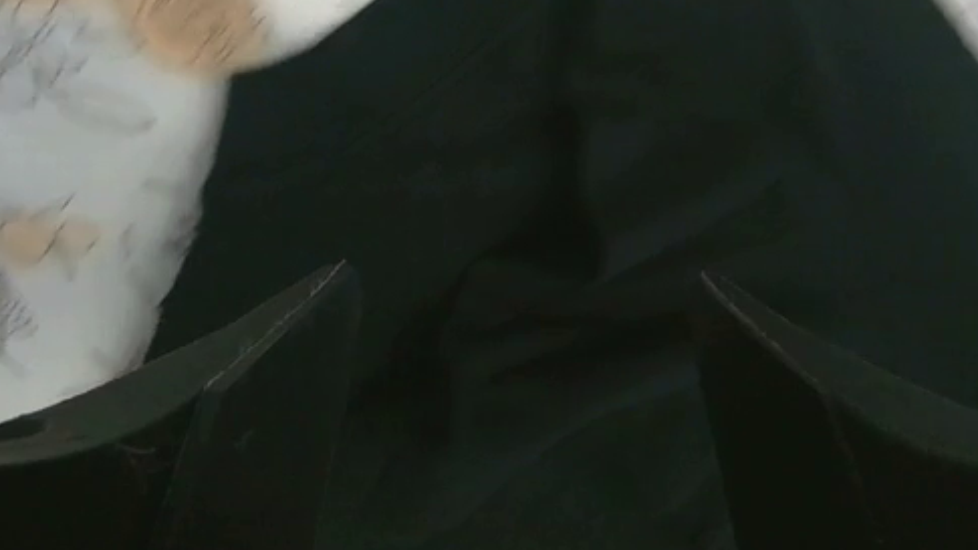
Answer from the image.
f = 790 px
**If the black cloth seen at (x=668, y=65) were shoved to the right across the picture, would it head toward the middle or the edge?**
the edge

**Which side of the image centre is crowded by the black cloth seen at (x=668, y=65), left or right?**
right

